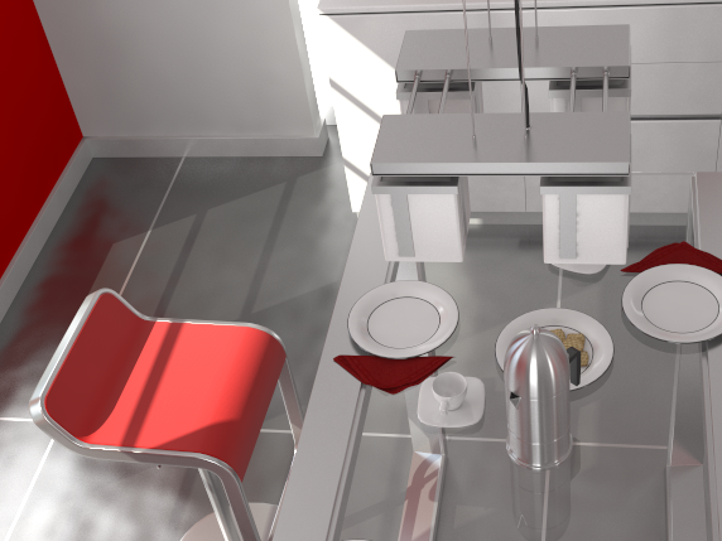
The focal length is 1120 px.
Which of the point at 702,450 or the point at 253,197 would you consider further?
the point at 253,197

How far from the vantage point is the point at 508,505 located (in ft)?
5.94

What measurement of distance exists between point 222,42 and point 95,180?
2.60ft

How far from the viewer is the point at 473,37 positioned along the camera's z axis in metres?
1.50

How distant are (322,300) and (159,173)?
3.46 ft

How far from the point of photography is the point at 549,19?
328cm

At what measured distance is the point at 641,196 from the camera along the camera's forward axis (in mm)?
2352

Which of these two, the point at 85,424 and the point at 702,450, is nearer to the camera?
the point at 702,450

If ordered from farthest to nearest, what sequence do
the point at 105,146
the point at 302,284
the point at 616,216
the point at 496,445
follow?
the point at 105,146 → the point at 302,284 → the point at 496,445 → the point at 616,216

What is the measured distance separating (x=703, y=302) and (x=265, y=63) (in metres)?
2.40

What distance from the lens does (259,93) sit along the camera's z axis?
422 centimetres

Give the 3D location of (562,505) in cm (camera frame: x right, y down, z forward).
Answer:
(33, 38, 180)

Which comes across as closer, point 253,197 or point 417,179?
point 417,179

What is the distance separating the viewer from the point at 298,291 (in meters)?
3.77

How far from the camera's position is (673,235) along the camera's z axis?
88.4 inches

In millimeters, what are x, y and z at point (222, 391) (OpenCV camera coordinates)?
(-303, 266, 2449)

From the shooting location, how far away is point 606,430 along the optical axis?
190cm

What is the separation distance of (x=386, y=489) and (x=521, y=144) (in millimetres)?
773

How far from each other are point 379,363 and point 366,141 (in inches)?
67.4

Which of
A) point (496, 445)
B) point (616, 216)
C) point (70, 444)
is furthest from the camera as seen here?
point (70, 444)

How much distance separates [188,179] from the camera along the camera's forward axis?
4.34 metres

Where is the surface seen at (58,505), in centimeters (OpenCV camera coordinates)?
(-87, 68, 323)

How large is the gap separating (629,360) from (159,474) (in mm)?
1702
